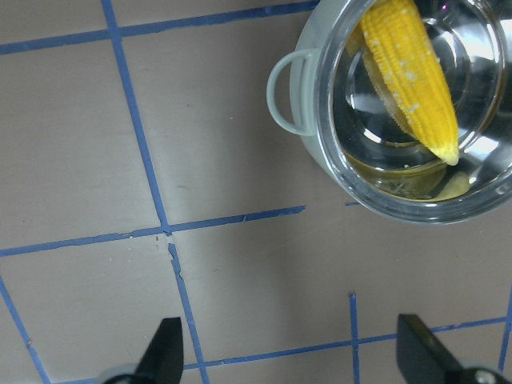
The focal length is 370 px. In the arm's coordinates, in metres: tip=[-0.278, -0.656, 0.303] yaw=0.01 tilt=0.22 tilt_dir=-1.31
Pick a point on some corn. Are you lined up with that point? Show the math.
Corn: pixel (397, 40)
Where the gripper would land: (255, 159)
Gap right in the image ≈ 0.123 m
Gap up in the image ≈ 0.127 m
Image right, in the arm's axes = (cos(yaw), sin(yaw)) = (cos(0.01), sin(0.01)) = (1.000, 0.010)
Image up, in the arm's axes = (-sin(yaw), cos(yaw)) = (-0.010, 1.000)
Move = gap right × image right + gap up × image up = 0.123 × (1.000, 0.010) + 0.127 × (-0.010, 1.000) = (0.122, 0.128) m
Target = tip + move = (-0.278, -0.656) + (0.122, 0.128) = (-0.156, -0.528) m
Length of the move = √(0.122² + 0.128²) = 0.177 m
Lined up (within 0.02 m)? 0.177 ≥ 0.02, so no
